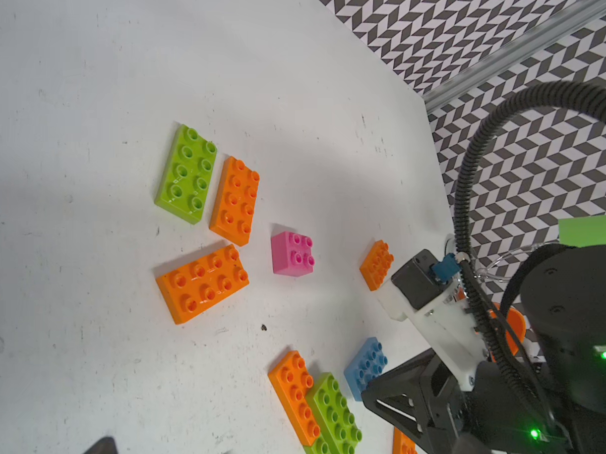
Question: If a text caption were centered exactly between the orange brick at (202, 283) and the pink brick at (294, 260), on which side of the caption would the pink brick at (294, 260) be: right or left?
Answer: right

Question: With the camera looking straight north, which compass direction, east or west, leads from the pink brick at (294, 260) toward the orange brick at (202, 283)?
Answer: west

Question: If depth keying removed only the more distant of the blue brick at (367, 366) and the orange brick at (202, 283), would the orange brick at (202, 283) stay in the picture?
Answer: yes

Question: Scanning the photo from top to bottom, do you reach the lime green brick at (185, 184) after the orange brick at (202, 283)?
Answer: no

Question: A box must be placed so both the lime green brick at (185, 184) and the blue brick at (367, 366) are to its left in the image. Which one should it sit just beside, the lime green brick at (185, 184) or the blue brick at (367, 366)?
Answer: the blue brick

